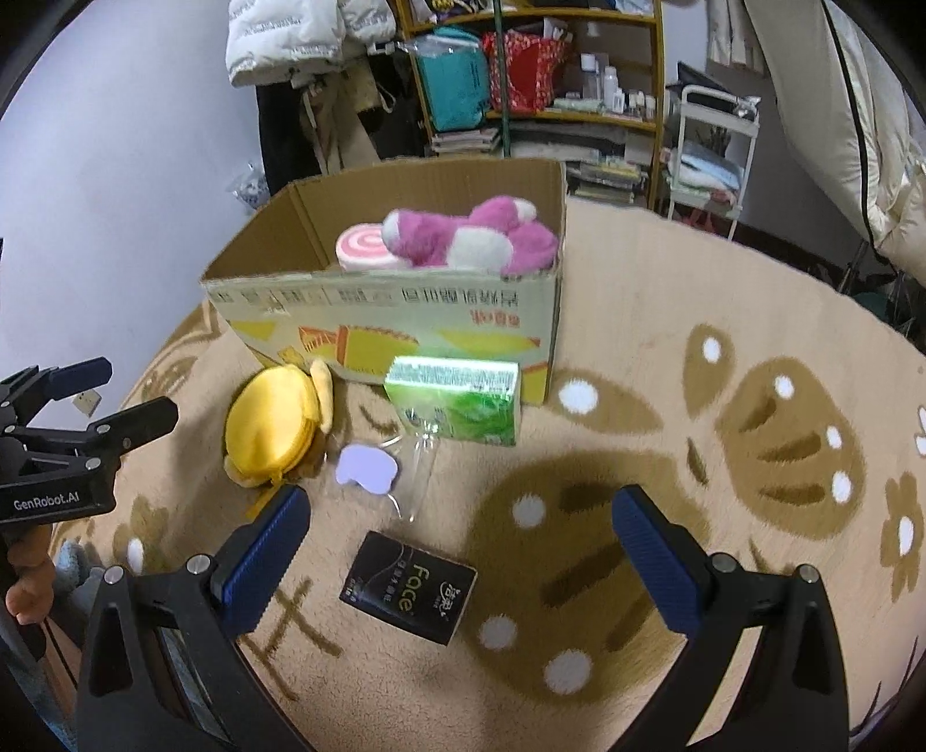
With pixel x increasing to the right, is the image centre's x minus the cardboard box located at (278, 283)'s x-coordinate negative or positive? positive
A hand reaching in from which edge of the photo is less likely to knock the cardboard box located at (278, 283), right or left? right
